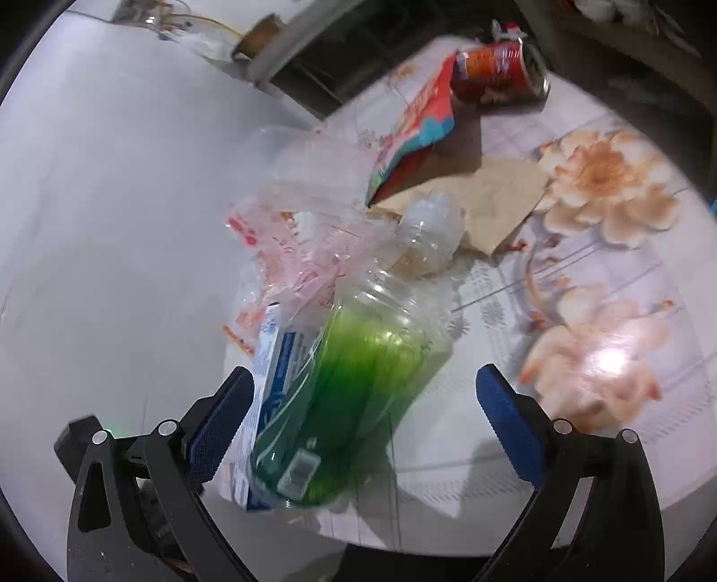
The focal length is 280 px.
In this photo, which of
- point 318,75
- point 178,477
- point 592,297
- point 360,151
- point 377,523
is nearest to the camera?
point 178,477

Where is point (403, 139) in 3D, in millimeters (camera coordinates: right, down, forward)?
(27, -111, 175)

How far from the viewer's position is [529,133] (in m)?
0.172

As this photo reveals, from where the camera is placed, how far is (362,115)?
42.4 centimetres

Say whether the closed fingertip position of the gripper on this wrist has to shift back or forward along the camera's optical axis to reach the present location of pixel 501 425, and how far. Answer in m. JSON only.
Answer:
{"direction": "back", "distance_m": 0.046}

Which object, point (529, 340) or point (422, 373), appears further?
point (422, 373)

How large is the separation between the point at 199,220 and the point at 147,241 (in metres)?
0.125

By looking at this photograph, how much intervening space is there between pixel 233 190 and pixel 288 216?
44.8 centimetres

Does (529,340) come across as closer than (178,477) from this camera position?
No

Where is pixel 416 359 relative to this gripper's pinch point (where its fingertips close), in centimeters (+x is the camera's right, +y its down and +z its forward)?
(2.4, -0.4, 0.5)

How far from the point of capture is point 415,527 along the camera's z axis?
12.1cm

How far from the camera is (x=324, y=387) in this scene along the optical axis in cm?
13.1

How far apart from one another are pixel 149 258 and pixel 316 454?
1.424 ft

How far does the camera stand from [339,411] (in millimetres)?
132

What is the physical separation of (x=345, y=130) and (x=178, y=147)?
15.70 inches

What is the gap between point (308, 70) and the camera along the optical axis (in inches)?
40.71

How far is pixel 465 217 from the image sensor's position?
0.532 feet

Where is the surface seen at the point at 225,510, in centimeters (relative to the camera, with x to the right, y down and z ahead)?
(-18.5, 28.3, 24.4)

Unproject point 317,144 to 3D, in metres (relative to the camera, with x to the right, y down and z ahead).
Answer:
(-0.103, -0.315, 0.513)

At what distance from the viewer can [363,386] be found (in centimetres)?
13.0

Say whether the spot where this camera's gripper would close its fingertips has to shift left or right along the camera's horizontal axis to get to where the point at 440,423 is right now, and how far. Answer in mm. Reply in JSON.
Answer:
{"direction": "right", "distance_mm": 42}

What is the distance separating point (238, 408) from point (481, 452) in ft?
0.399

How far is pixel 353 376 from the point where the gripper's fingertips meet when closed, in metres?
0.008

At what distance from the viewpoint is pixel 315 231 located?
232 millimetres

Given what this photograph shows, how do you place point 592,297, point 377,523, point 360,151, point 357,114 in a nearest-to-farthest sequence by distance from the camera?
1. point 592,297
2. point 377,523
3. point 360,151
4. point 357,114

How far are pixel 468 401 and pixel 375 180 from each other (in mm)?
178

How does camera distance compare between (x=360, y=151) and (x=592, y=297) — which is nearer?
(x=592, y=297)
